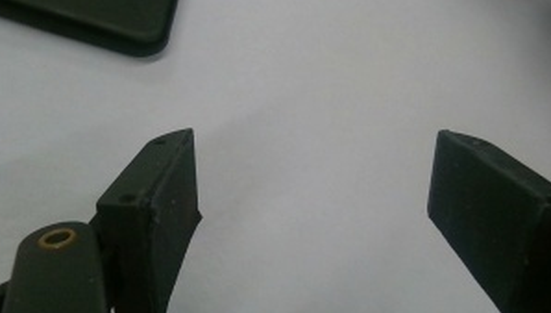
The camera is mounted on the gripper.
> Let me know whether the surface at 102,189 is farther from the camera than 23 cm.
no
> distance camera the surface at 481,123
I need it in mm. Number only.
244
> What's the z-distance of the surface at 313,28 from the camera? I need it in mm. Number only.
218
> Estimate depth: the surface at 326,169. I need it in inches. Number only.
7.2
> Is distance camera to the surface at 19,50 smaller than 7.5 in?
yes
